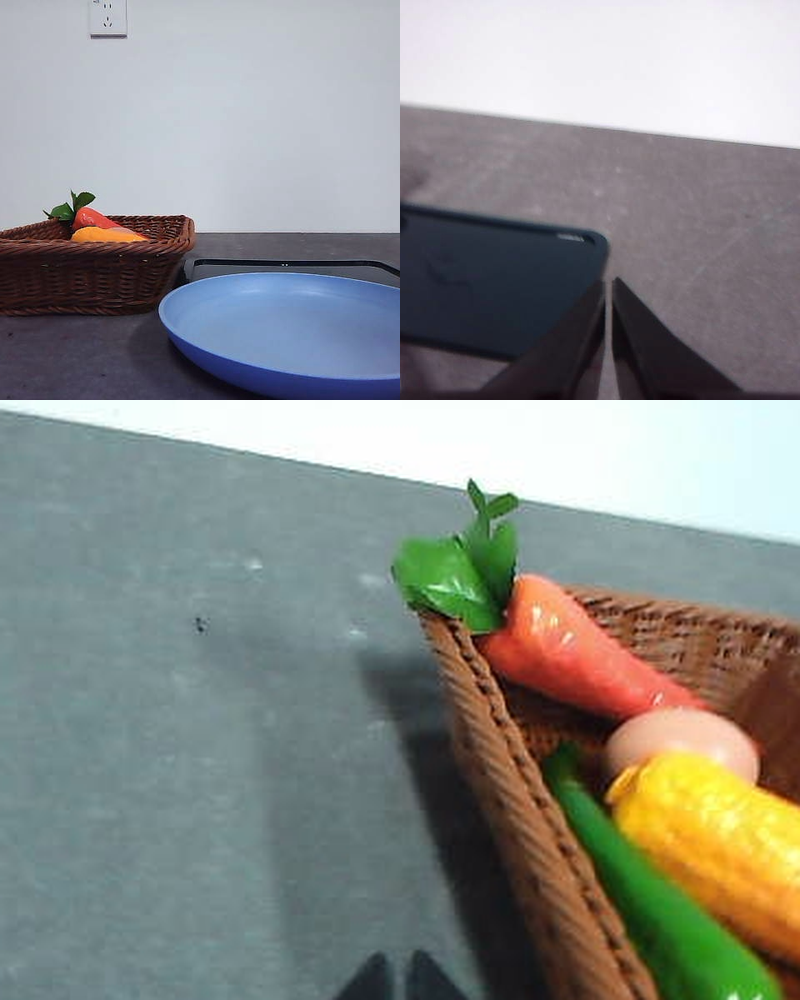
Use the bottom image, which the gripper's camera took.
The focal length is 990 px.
[INFO] viewer distance to the green pepper near <669, 924>: 0.280 m
[INFO] the carrot near <571, 645> depth value: 0.385 m
[INFO] the spot at <706, 569> z distance from camera: 0.711 m
